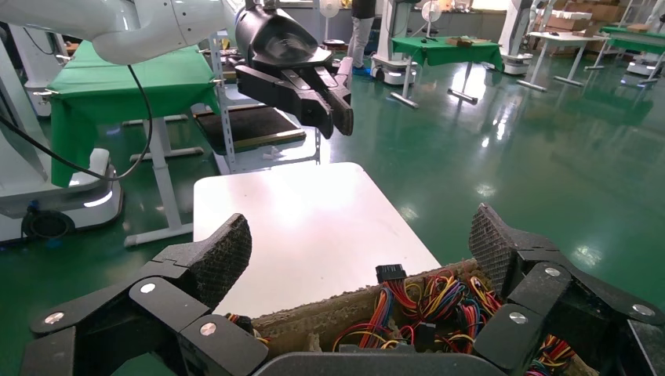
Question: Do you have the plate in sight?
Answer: Nope

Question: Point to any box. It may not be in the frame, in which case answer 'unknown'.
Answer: <345, 318>

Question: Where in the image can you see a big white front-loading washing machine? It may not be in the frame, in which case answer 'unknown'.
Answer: unknown

